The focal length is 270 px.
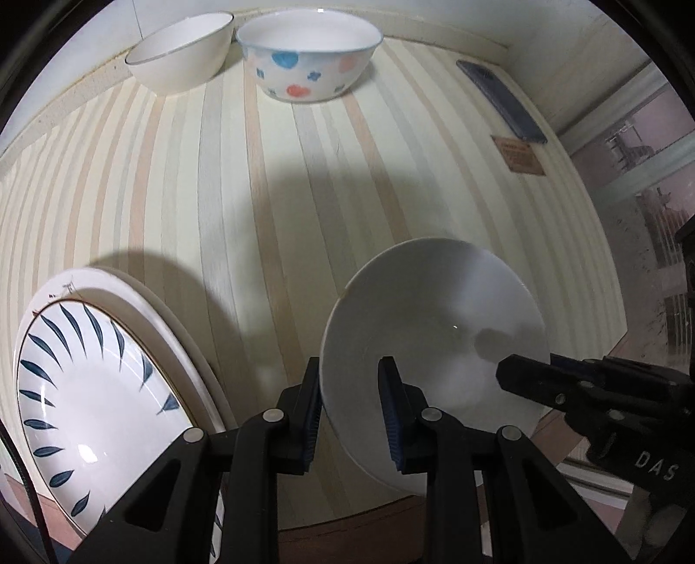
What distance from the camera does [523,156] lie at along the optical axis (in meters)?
0.22

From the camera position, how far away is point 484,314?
0.461ft

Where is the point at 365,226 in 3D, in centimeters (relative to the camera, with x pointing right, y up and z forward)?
(1.0, 4.3, 16.7)

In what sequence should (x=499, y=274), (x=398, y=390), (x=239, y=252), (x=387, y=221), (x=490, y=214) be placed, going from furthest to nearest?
(x=490, y=214), (x=387, y=221), (x=239, y=252), (x=499, y=274), (x=398, y=390)

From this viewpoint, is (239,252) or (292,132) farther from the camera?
(292,132)

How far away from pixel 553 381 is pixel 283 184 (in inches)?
7.35

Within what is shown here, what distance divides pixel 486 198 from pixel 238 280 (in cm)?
20.0

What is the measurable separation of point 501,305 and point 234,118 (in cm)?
23.2

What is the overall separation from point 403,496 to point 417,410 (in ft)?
0.38

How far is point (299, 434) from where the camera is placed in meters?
0.07

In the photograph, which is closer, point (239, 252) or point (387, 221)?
point (239, 252)

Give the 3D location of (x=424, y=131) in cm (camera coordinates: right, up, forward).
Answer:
(6.4, 14.2, 19.5)

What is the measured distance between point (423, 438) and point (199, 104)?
27.8 cm

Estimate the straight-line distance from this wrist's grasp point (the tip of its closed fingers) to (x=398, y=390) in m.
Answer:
0.05

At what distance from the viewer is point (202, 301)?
0.14 m

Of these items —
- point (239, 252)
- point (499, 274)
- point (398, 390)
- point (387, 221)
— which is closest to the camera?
point (398, 390)

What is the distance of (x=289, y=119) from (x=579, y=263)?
31.9 cm

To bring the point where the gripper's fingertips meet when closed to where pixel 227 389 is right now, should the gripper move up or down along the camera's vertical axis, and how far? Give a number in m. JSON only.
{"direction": "down", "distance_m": 0.020}

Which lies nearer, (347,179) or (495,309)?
(495,309)

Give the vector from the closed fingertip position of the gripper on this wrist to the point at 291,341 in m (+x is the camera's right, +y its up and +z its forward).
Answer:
(-0.033, 0.008, 0.015)

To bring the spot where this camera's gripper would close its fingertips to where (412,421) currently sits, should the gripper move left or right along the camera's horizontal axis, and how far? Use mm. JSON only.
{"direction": "right", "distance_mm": 19}

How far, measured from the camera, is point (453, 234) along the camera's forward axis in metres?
0.18

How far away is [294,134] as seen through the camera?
17.1 cm

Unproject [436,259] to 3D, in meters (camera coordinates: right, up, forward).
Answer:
(0.045, 0.018, 0.133)

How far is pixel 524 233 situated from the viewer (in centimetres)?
19.7

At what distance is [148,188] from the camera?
0.14m

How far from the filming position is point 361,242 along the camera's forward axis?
0.539 ft
